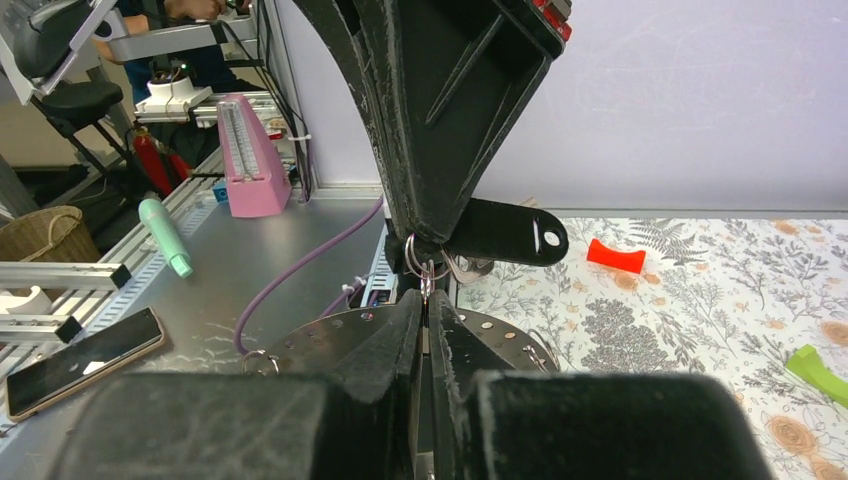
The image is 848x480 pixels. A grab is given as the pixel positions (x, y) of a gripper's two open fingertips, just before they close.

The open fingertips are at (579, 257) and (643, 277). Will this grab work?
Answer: No

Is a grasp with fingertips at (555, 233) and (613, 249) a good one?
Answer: No

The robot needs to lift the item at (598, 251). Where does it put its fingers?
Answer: [[583, 251], [646, 270]]

